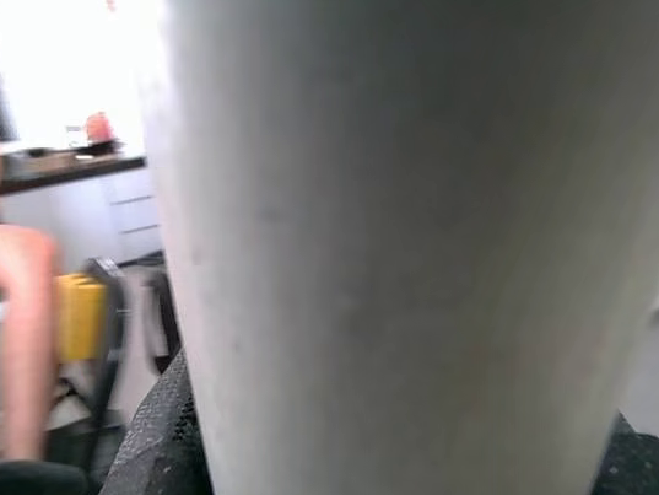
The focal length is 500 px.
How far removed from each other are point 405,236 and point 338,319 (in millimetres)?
11

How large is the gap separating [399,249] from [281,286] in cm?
1.3

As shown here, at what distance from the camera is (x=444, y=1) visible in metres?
0.039

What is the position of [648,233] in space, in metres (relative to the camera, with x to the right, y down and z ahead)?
(0.031, -0.001, 0.050)

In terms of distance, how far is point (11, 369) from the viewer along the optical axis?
0.857 metres

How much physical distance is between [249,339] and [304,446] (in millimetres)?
14

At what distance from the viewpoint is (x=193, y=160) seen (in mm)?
51

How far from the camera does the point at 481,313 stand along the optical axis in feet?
0.161

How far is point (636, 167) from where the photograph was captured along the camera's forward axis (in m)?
0.046

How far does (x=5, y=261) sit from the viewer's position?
895 mm

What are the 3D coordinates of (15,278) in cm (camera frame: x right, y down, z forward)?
(-56.2, 5.5, 88.8)

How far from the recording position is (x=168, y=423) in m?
0.066

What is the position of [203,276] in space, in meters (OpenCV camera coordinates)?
(-0.014, 0.003, 0.056)

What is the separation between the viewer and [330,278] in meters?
0.049

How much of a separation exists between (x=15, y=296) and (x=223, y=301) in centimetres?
99.5

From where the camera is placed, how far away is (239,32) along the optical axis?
0.043 meters

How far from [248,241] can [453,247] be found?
0.065ft
